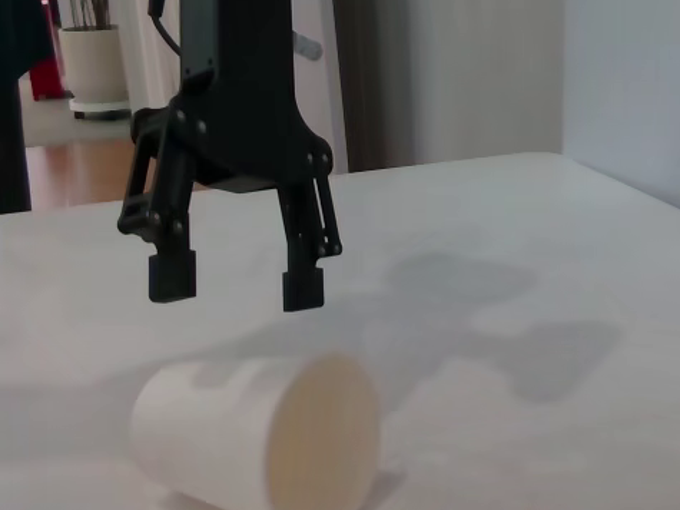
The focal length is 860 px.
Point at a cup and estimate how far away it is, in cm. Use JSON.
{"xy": [268, 440], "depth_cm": 31.4}
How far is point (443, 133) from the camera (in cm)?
168.9
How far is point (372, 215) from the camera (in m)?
0.75
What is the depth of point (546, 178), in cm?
85.8
